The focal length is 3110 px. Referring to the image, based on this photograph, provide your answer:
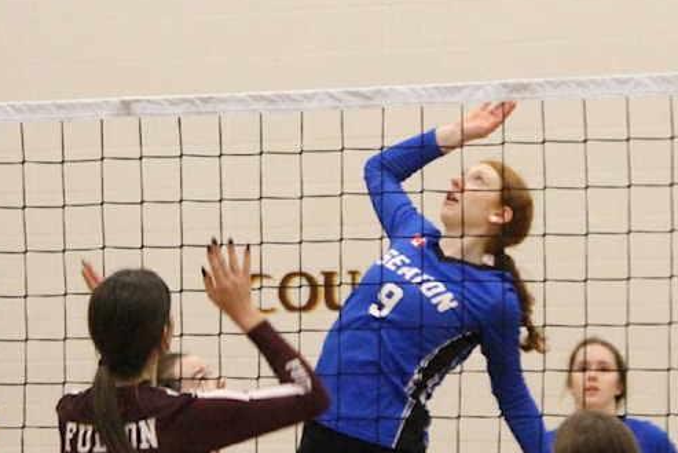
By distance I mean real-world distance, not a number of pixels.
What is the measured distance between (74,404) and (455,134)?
2.61 metres

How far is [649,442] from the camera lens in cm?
1091

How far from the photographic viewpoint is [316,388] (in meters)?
7.58

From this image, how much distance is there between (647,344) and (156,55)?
2999 millimetres

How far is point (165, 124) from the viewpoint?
631 inches

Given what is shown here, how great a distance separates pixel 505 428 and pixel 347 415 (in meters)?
5.22

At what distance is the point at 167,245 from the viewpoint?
51.8 ft

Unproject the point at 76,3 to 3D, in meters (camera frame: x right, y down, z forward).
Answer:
(-1.38, -1.17, 16.33)

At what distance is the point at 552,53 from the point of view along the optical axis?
1565 cm

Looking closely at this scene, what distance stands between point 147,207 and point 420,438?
569 cm

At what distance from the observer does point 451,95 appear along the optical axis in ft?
32.6

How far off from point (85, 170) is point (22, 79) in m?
0.60

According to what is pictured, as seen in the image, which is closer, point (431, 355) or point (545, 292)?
point (431, 355)

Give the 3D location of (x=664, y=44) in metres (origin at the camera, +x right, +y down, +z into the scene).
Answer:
(1.62, -0.90, 15.49)

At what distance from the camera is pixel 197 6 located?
16142 millimetres

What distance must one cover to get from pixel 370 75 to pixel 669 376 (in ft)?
7.23

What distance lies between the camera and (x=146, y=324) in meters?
7.52

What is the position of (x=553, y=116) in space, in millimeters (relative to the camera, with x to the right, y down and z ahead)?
(1062, -545, 15385)

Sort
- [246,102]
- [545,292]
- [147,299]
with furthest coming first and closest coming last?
[545,292] > [246,102] > [147,299]

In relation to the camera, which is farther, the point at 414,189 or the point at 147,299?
the point at 414,189

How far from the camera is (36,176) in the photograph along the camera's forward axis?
16.3 meters

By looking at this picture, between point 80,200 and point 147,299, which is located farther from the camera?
point 80,200

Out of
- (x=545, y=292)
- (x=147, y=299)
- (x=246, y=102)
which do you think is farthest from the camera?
(x=545, y=292)
